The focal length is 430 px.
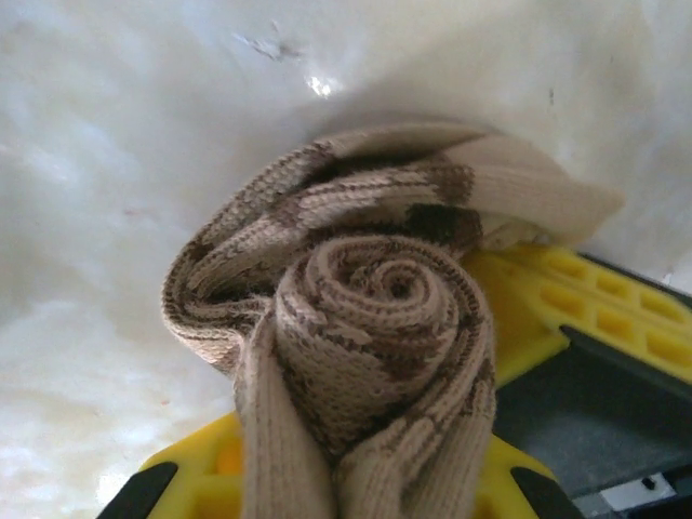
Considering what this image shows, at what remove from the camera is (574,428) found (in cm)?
9.6

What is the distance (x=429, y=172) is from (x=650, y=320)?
65 mm

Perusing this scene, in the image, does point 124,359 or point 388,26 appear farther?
point 124,359

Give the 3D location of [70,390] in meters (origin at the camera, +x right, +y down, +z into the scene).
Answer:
(-0.073, 0.035, 0.114)

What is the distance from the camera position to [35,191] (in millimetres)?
85

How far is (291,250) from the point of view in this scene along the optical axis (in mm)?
92

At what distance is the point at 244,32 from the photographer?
0.081 meters

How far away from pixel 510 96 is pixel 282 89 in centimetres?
5.7

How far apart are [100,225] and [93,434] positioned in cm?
7.1

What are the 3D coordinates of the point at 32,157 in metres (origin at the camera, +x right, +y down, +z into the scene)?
(-0.059, -0.020, 0.081)

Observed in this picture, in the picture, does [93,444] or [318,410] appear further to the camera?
[93,444]

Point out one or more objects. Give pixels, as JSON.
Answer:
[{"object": "argyle sock", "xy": [378, 292]}]

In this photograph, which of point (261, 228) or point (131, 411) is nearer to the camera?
point (261, 228)

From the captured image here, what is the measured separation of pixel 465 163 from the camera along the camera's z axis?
0.099m

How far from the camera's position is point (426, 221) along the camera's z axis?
3.74 inches

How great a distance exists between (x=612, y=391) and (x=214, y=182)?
96 millimetres

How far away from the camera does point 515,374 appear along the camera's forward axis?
0.095m

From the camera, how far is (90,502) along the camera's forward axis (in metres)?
0.141
